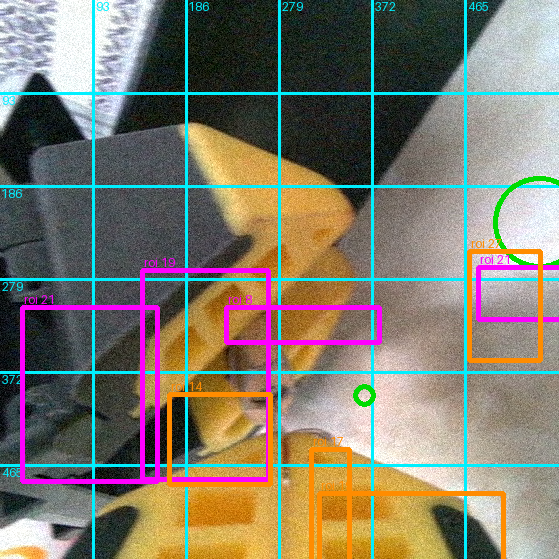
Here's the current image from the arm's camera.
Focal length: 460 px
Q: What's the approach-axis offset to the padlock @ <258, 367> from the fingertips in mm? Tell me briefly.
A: Looks like 8 millimetres.
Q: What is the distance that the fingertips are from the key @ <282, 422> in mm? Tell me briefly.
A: I estimate 10 millimetres.
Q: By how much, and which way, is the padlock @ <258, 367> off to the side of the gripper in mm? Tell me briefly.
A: Approximately 5 millimetres left.
